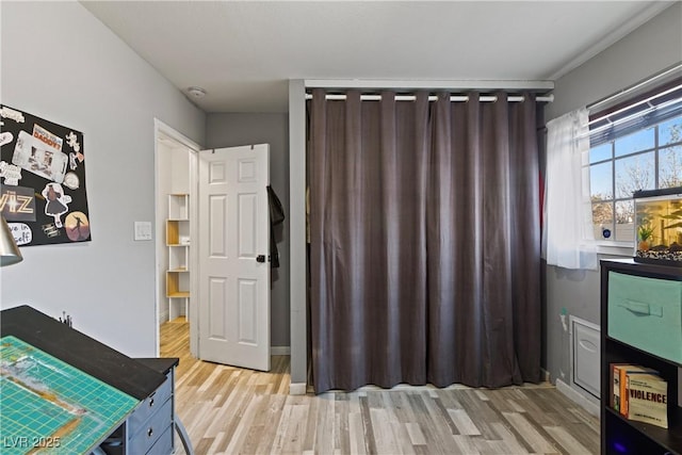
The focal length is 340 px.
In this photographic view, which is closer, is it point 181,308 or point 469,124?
point 469,124

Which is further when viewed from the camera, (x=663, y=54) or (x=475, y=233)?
(x=475, y=233)

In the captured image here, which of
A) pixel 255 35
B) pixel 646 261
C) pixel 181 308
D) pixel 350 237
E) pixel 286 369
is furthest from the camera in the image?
pixel 181 308

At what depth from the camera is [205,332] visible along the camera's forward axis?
3.34 meters

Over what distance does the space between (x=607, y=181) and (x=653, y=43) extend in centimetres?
85

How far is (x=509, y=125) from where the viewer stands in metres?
2.83

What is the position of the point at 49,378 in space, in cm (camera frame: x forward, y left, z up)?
(110, 94, -49)

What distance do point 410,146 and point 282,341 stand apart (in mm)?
2338

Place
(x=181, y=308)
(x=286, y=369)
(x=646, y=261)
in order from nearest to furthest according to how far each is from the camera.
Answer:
(x=646, y=261), (x=286, y=369), (x=181, y=308)

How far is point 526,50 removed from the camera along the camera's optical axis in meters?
2.28

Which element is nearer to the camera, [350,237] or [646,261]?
[646,261]

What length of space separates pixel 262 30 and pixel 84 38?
3.09 ft

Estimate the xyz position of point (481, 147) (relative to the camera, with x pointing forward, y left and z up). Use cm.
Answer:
(280, -115, 66)

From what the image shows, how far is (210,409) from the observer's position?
247 centimetres

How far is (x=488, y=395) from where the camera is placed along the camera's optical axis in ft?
8.70

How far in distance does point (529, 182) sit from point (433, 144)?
2.73 ft

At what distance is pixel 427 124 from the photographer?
2.79 metres

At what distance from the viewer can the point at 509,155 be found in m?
2.82

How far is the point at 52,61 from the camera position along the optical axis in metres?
1.62

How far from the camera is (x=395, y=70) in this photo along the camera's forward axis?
2.56 meters

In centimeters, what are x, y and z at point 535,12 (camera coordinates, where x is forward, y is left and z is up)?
(187, -107, 118)

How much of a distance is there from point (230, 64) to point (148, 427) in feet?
7.42

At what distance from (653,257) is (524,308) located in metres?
1.33
